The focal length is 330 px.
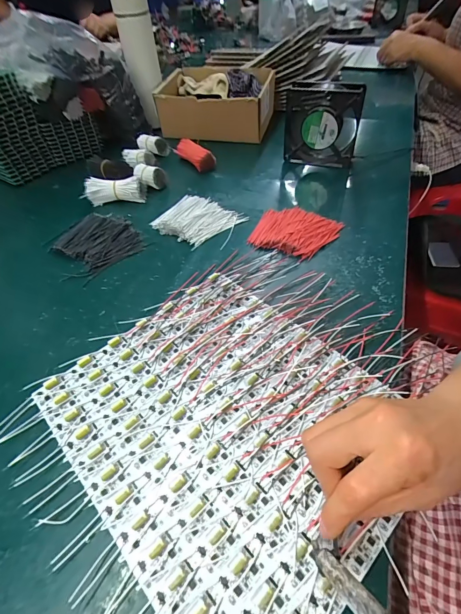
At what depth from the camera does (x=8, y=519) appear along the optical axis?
0.814 feet

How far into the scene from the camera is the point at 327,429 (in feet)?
0.753

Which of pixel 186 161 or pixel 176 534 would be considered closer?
pixel 176 534

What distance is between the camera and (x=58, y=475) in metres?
0.264

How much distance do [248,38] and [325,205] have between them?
3.690 feet

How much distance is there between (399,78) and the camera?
904 millimetres

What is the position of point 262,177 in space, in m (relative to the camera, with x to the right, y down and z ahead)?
(0.056, -0.225, 0.578)

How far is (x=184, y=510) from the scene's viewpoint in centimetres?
24.7

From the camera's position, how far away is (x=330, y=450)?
8.38 inches

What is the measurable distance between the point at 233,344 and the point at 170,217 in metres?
0.235

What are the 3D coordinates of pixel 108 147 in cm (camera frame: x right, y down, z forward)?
(-24.0, -31.4, 65.4)

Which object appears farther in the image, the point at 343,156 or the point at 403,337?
the point at 343,156

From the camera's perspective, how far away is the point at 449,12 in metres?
1.003

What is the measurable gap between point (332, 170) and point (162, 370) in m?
0.466

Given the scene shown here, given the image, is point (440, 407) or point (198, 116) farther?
point (198, 116)

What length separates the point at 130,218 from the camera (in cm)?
50.9

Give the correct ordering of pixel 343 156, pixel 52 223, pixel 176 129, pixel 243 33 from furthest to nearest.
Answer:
1. pixel 243 33
2. pixel 176 129
3. pixel 343 156
4. pixel 52 223

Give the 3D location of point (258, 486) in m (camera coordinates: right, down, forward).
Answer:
(0.022, 0.138, 0.256)

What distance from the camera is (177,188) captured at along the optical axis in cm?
56.4

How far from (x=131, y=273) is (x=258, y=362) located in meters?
0.211

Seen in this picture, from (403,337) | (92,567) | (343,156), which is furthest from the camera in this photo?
(343,156)

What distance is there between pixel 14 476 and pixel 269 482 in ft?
0.667

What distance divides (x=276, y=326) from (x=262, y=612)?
0.225 m
